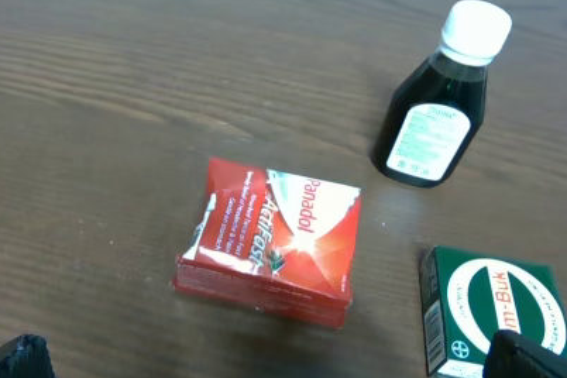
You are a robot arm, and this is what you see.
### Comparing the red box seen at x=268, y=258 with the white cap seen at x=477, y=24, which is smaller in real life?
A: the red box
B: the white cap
B

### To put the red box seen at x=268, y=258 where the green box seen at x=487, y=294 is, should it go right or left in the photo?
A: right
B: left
A

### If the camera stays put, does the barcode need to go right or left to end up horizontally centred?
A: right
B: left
B

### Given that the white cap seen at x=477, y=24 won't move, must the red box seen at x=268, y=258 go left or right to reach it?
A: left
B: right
B

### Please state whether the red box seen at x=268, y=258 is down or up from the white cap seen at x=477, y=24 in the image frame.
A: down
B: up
A

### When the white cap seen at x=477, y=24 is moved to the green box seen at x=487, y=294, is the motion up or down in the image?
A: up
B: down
B

